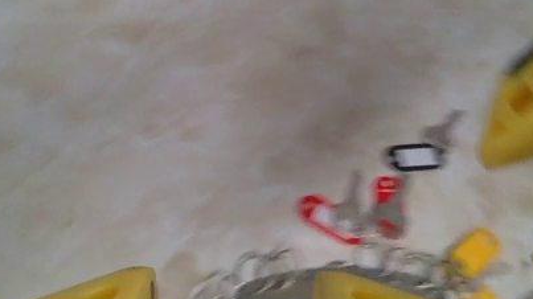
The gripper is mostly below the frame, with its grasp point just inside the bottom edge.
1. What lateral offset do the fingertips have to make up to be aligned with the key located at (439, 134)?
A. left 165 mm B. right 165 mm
B
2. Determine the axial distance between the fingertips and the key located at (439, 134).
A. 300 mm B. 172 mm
A
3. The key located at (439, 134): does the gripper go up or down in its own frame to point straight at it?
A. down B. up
A
